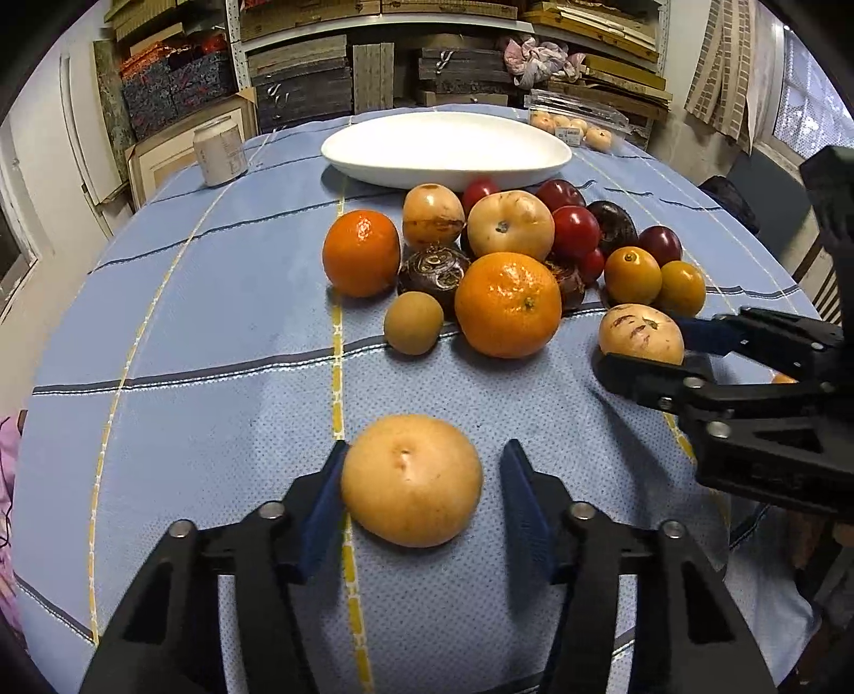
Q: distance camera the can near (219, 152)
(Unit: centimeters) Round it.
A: 29
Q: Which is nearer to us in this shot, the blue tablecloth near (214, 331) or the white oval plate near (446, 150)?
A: blue tablecloth
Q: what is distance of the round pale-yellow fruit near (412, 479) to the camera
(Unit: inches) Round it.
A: 3
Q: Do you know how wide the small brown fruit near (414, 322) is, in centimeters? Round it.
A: 3
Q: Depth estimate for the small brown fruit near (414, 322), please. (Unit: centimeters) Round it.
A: 14
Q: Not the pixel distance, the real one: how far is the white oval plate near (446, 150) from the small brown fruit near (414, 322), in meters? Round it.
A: 0.29
